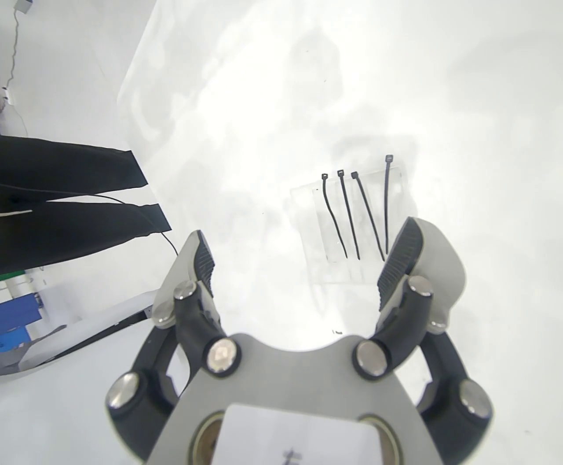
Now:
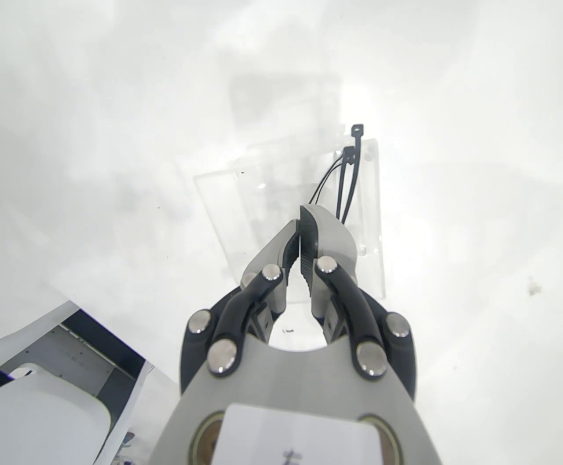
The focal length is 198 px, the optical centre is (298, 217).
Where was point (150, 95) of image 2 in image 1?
[276, 138]
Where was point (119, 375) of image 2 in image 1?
hidden
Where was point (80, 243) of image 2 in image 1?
[213, 227]
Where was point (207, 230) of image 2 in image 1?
[291, 226]
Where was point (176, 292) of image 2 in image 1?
[260, 272]
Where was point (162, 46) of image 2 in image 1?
[289, 112]
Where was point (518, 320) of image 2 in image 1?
out of view
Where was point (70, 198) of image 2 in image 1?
[217, 197]
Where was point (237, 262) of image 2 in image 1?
[308, 254]
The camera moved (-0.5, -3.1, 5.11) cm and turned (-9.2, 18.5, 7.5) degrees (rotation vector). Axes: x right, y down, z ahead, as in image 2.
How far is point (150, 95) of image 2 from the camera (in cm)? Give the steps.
Match in image 1: (276, 138)
Lens distortion: small
Without the rotation = (276, 138) rotated by (9.2, -18.5, -7.5) degrees = (186, 96)
Disparity in x = 186 - 150 = 36 px
Pixels from centre = 186 - 298 = -112 px
Depth = (focal length × move right - pixels from centre × move ahead) / disparity = (198 × (-0.5) - (-112) × 5.11) / 36 = (-99 - (-572.32)) / 36 = 473.32 / 36 = 13.1 cm
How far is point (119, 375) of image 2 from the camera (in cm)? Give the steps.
Match in image 1: hidden, so can't triangulate
Depth ≈ 53.0 cm
